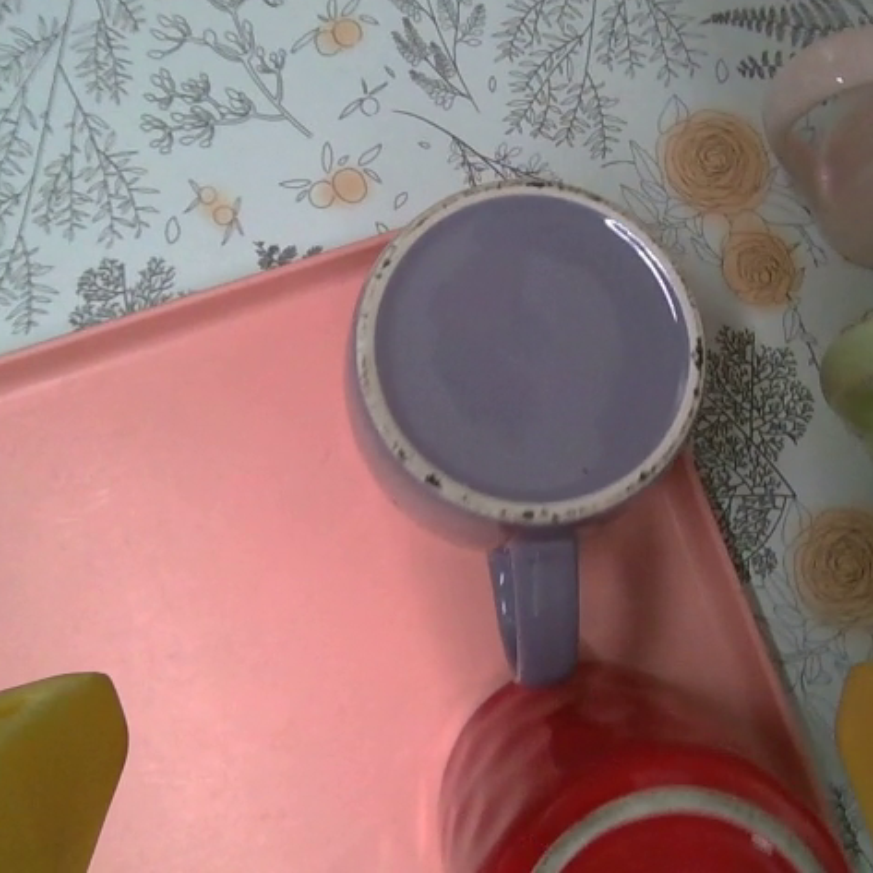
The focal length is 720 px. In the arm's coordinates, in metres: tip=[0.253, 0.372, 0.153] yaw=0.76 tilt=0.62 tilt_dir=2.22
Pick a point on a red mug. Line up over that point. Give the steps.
Red mug: at (633, 800)
Going straight down, the gripper lands at: (442, 620)
Error right in the picture ≈ 0.033 m
Error up in the picture ≈ -0.028 m
Picture right, in the arm's axes = (cos(yaw), sin(yaw)) = (cos(0.76), sin(0.76)) = (0.725, 0.689)
Picture up, in the arm's axes = (-sin(yaw), cos(yaw)) = (-0.689, 0.725)
Move = error right * picture right + error up * picture up = 0.033 * (0.725, 0.689) + (-0.028) * (-0.689, 0.725) = (0.043, 0.002) m
Goal = tip + move = (0.253, 0.372) + (0.043, 0.002) = (0.296, 0.374) m
Distance to move = sqrt(0.043^2 + 0.002^2) = 0.043 m
Lined up before the move (within 0.02 m)? 0.043 >= 0.02, so no
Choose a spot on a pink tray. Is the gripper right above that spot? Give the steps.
Pink tray: at (155, 578)
Going straight down, the gripper lands at: (442, 620)
Error right in the picture ≈ -0.088 m
Error up in the picture ≈ 0.013 m
Picture right, in the arm's axes = (cos(yaw), sin(yaw)) = (cos(0.76), sin(0.76)) = (0.725, 0.689)
Picture up, in the arm's axes = (-sin(yaw), cos(yaw)) = (-0.689, 0.725)
Move = error right * picture right + error up * picture up = -0.088 * (0.725, 0.689) + 0.013 * (-0.689, 0.725) = (-0.073, -0.051) m
Goal = tip + move = (0.253, 0.372) + (-0.073, -0.051) = (0.180, 0.321) m
Distance to move = sqrt((-0.073)^2 + (-0.051)^2) = 0.089 m
Lined up (within 0.02 m)? 0.089 >= 0.02, so no
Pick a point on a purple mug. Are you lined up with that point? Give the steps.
Purple mug: at (526, 347)
Going straight down, the gripper lands at: (442, 620)
Error right in the picture ≈ 0.014 m
Error up in the picture ≈ 0.061 m
Picture right, in the arm's axes = (cos(yaw), sin(yaw)) = (cos(0.76), sin(0.76)) = (0.725, 0.689)
Picture up, in the arm's axes = (-sin(yaw), cos(yaw)) = (-0.689, 0.725)
Move = error right * picture right + error up * picture up = 0.014 * (0.725, 0.689) + 0.061 * (-0.689, 0.725) = (-0.032, 0.054) m
Goal = tip + move = (0.253, 0.372) + (-0.032, 0.054) = (0.221, 0.426) m
Distance to move = sqrt((-0.032)^2 + 0.054^2) = 0.063 m
Lined up (within 0.02 m)? 0.063 >= 0.02, so no
